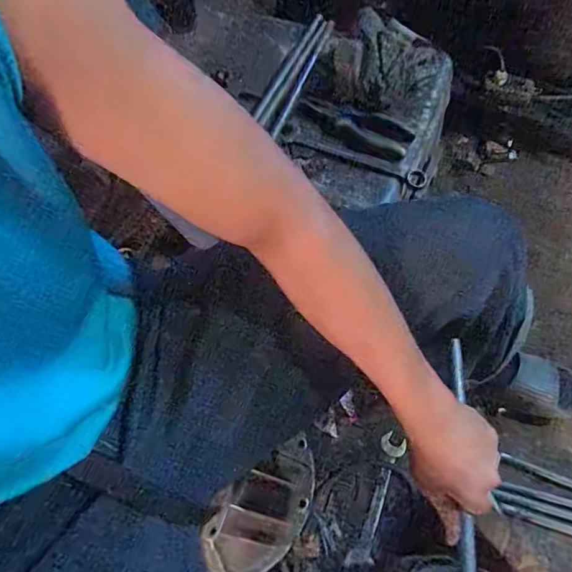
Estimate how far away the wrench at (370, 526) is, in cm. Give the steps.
Edges: (399, 429), (357, 565)
True span parallel to the image plane ≈ 24.6 cm
Apparent span = √((399 − 357)² + (565 − 429)²) = 142 px
Focal length ≈ 460 px
Depth = focal length × true span / apparent span = 460 × 24.6 / 142 = 79.7 cm
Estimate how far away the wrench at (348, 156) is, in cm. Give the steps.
Edges: (294, 134), (427, 183)
True span parallel to the image plane ≈ 19.4 cm
Apparent span = √((427 − 294)² + (183 − 134)²) = 142 px
Depth = focal length × true span / apparent span = 460 × 19.4 / 142 = 62.8 cm
